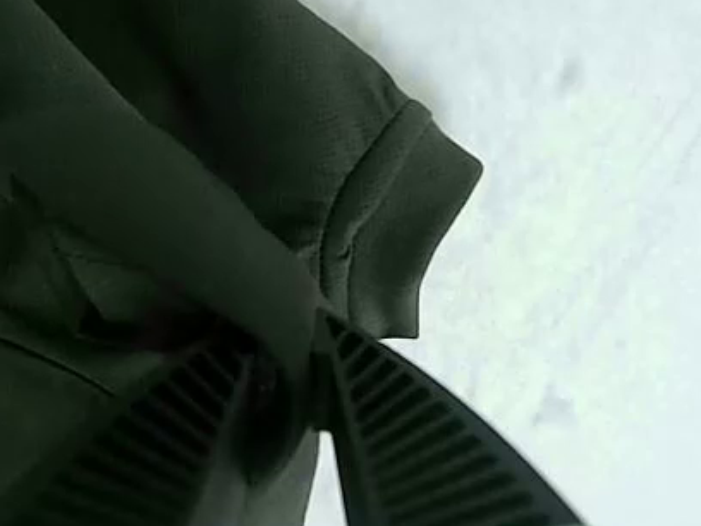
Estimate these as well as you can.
1. Along the camera's viewing axis, how much farther is point column 21, row 428 than point column 495, row 523, in m?
Close to 0.130 metres.
2. Measure how far point column 495, row 523 and point column 512, row 110 are from each other. (Unit: m)
approx 0.141 metres
3. Are the camera and point column 469, row 504 less than 0.2 metres apart? (Y/N)
Y
4. So how far away from us is point column 475, row 490 in this picture, in m?
0.092 metres or so.
